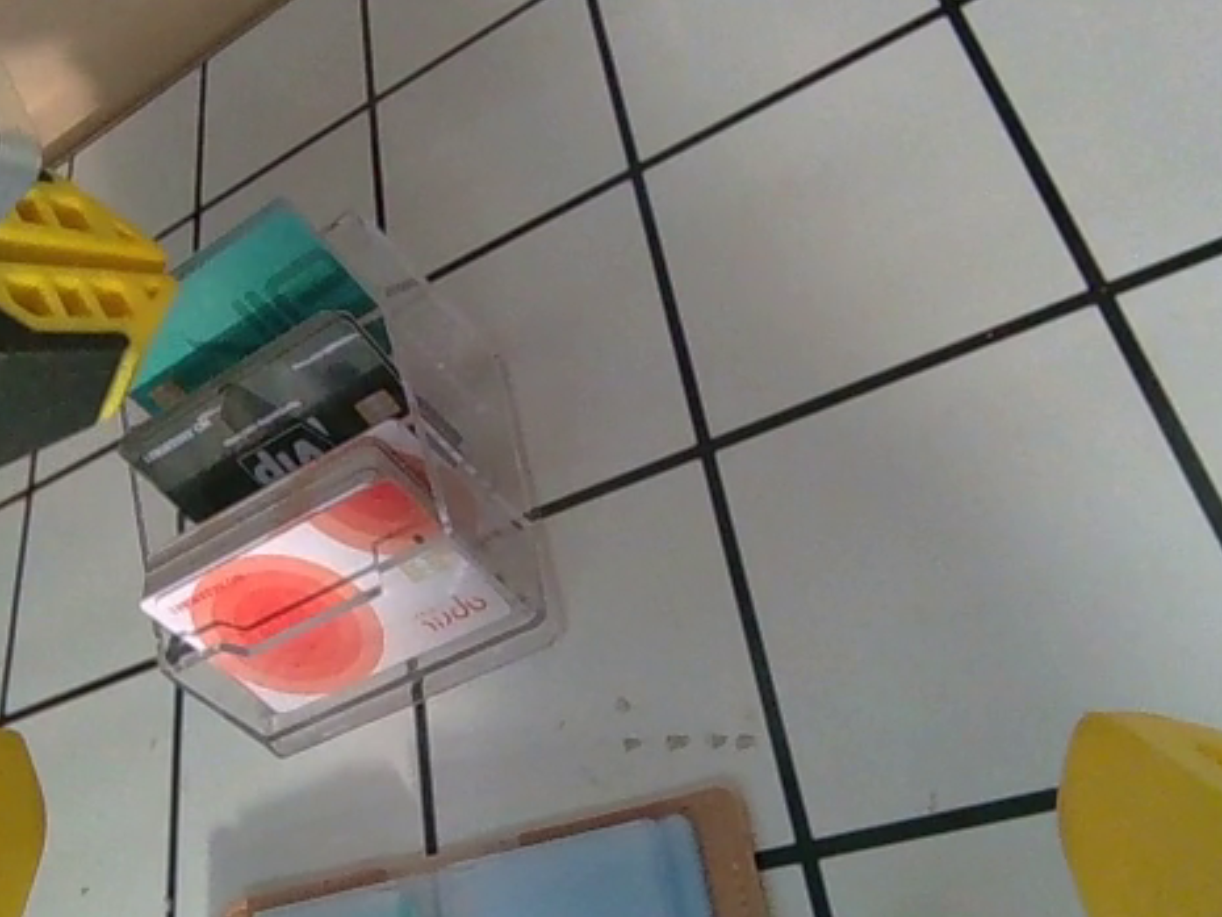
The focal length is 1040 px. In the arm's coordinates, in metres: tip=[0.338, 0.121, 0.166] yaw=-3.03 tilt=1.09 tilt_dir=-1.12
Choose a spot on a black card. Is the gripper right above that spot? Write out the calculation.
Black card: at (258, 426)
Spot straight below the gripper: (961, 892)
Offset right in the picture ≈ -0.150 m
Offset up in the picture ≈ 0.122 m
Picture right, in the arm's axes = (cos(yaw), sin(yaw)) = (cos(-3.03), sin(-3.03)) = (-0.994, -0.111)
Picture up, in the arm's axes = (-sin(yaw), cos(yaw)) = (0.111, -0.994)
Move = offset right × picture right + offset up × picture up = -0.150 × (-0.994, -0.111) + 0.122 × (0.111, -0.994) = (0.163, -0.105) m
Goal = tip + move = (0.338, 0.121) + (0.163, -0.105) = (0.501, 0.016) m
Length of the move = √(0.163² + (-0.105)²) = 0.194 m
Lined up (within 0.02 m)? 0.194 ≥ 0.02, so no
